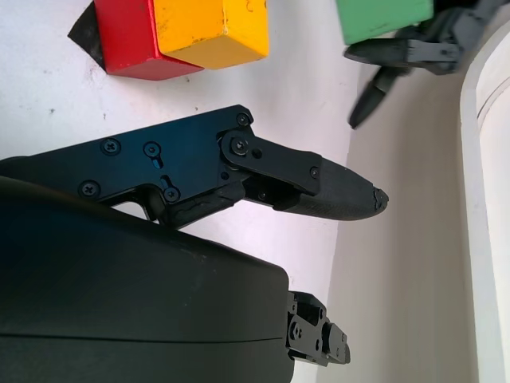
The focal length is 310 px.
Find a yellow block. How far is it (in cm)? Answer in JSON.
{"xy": [208, 33], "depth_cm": 16.1}
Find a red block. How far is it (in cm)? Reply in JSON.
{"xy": [126, 21], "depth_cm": 18.2}
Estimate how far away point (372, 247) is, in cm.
80.4
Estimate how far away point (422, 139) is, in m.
0.90
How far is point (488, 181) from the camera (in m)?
0.80
